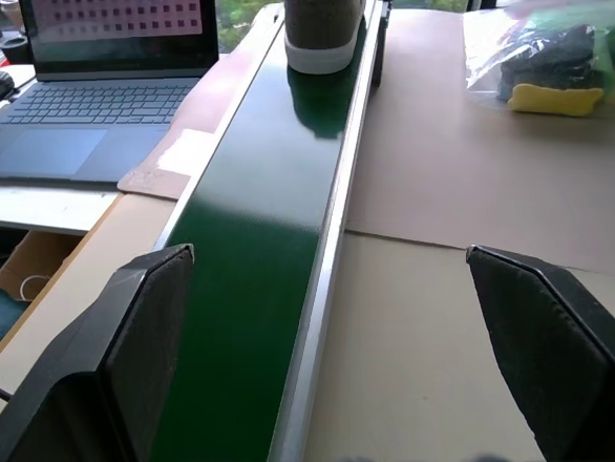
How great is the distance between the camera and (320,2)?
0.29 m

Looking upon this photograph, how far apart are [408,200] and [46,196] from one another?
1.224 ft

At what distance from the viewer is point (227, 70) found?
0.44m

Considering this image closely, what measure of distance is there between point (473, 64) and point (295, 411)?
377 mm

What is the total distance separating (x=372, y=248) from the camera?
0.958 feet

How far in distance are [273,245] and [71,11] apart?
0.55 meters

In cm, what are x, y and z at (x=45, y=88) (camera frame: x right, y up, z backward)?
(-39.4, 21.5, -61.1)

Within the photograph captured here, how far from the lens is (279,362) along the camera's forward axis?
6.34 inches

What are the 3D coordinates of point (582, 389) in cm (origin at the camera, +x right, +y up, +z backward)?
(4.4, -2.5, -6.5)

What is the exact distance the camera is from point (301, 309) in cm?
17.7

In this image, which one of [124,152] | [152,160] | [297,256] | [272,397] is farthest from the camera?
[124,152]

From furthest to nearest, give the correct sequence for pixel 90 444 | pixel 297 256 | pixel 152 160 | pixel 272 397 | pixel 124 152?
pixel 124 152, pixel 152 160, pixel 297 256, pixel 272 397, pixel 90 444

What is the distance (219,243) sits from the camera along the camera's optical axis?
205 millimetres

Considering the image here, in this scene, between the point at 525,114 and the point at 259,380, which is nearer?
the point at 259,380

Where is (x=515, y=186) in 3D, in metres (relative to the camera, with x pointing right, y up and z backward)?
(0.161, 0.035, -0.323)

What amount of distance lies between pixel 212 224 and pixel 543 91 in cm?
31.7

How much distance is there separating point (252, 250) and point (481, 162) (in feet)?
0.76

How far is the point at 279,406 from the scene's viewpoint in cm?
14.9

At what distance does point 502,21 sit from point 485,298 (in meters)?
0.43

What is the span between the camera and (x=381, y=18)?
0.36 metres

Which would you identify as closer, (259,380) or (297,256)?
(259,380)

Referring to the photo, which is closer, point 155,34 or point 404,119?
point 404,119

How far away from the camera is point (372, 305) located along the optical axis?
26.0 centimetres
